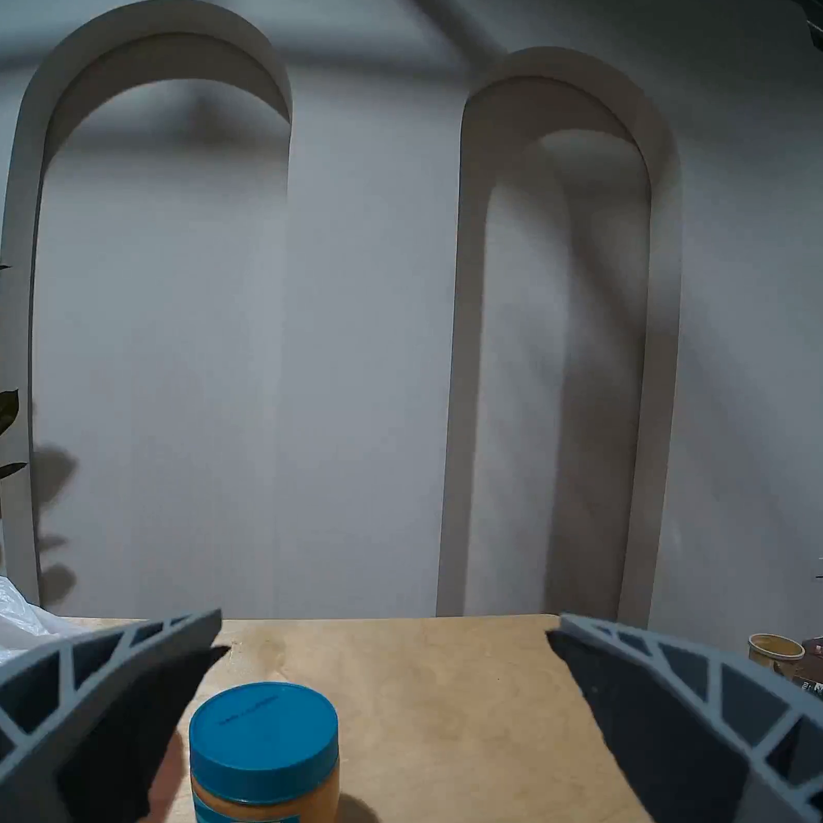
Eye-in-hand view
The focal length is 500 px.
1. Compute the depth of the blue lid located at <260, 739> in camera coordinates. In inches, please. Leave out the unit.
9.1
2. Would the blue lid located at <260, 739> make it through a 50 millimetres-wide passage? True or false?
false
